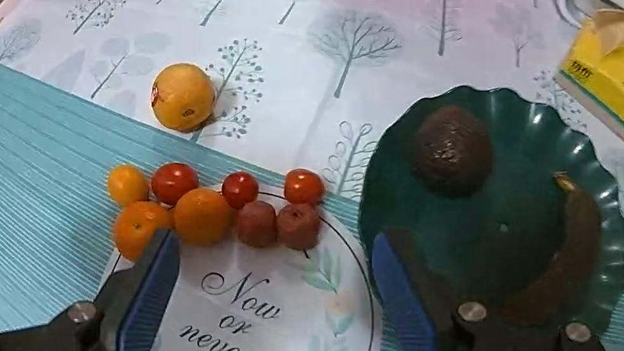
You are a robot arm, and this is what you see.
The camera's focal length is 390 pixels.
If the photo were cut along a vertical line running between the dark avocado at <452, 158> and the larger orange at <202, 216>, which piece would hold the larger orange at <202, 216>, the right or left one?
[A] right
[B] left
B
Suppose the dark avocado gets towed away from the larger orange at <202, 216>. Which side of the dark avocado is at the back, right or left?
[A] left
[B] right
A
